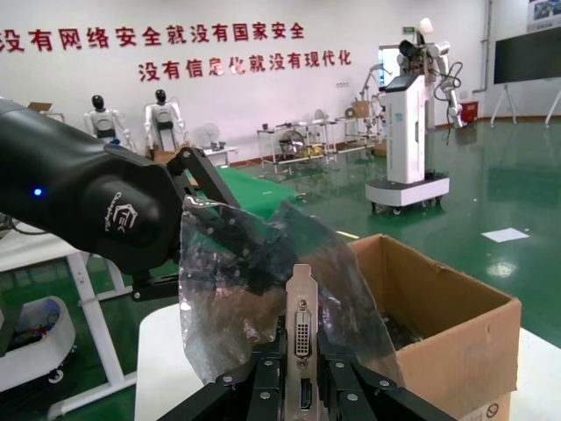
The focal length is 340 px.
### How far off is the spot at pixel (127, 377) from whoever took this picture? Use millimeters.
about 1491 mm

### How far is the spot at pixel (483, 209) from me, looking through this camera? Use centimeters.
about 299.9 cm

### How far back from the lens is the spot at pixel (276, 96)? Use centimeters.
about 572.0 cm

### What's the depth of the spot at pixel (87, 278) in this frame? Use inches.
about 51.2 in

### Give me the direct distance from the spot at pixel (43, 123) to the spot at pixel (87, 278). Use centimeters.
about 126.9 cm

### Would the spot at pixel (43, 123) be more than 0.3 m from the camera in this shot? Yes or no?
no

